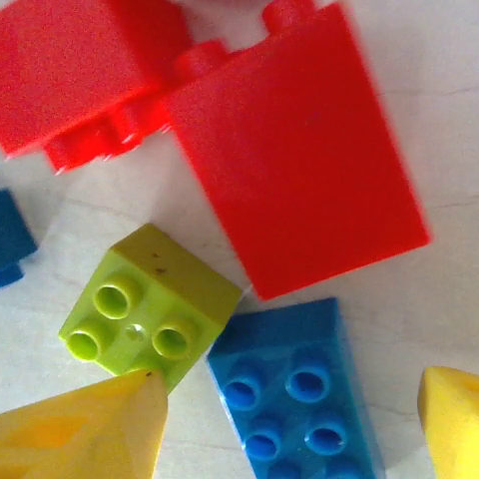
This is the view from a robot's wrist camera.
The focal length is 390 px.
Viewed through the wrist-mounted camera, the green brick at 155,306 is displaced vertically from the gripper's boresight by 0.020 meters up.
Viewed through the wrist-mounted camera, the blue brick at 2,239 is displaced vertically from the gripper's boresight by 0.028 meters up.
From the viewpoint of this photo, the blue brick at 2,239 is 0.101 meters away.
